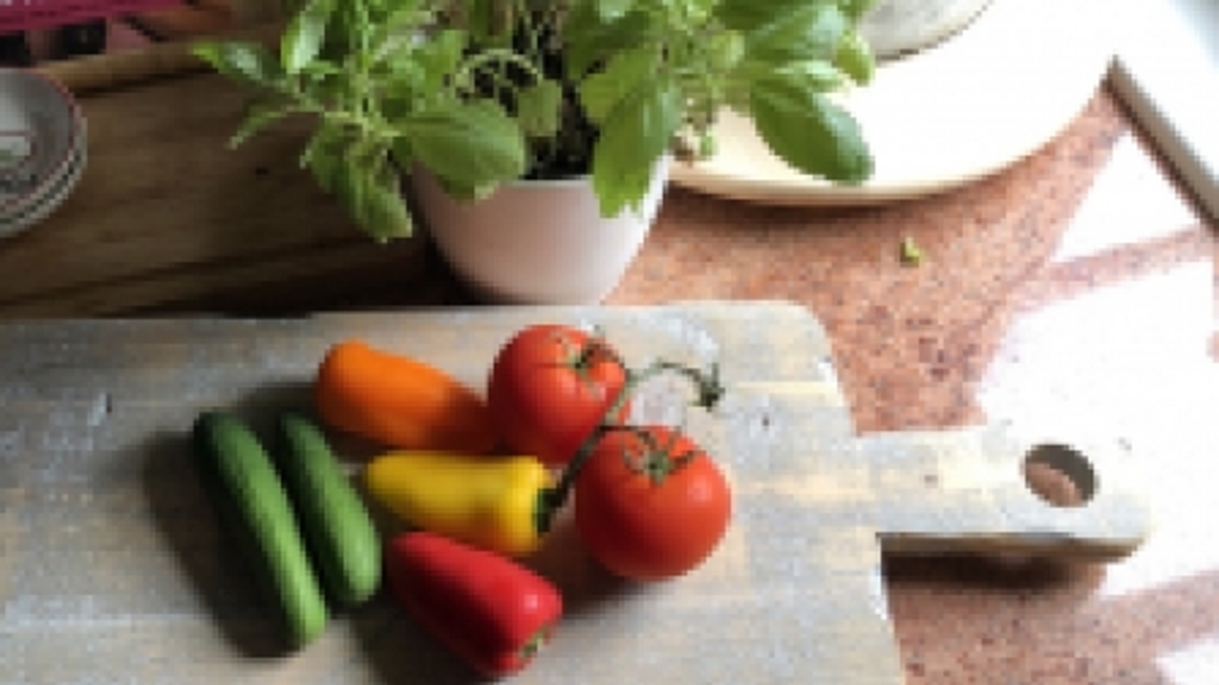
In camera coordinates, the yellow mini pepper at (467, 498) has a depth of 83.2 cm.
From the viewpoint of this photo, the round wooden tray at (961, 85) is 103.6 cm away.
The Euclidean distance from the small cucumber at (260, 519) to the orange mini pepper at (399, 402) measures 8.3 cm.
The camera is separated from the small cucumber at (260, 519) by 82.6 cm.
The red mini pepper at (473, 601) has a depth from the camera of 79.8 cm.
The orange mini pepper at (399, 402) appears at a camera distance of 86.5 cm.
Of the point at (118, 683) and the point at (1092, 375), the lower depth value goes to the point at (118, 683).
